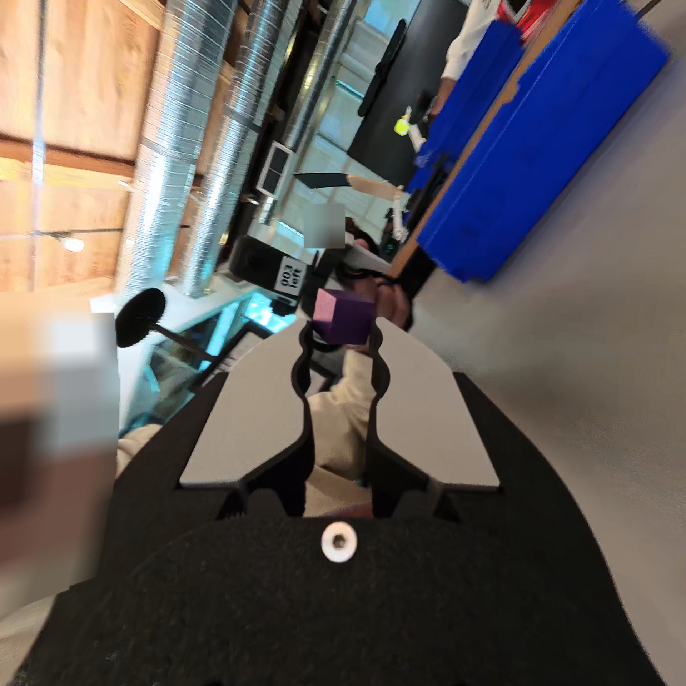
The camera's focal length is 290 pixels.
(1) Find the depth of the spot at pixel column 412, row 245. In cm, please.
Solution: 77.2 cm
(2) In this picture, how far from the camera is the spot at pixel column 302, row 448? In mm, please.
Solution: 70 mm
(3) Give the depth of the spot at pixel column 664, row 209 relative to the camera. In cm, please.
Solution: 19.7 cm
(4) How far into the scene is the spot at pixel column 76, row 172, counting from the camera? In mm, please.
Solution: 2240 mm
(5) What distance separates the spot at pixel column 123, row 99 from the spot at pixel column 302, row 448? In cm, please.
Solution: 375.4 cm
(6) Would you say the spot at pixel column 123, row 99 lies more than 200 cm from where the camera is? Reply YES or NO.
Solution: YES
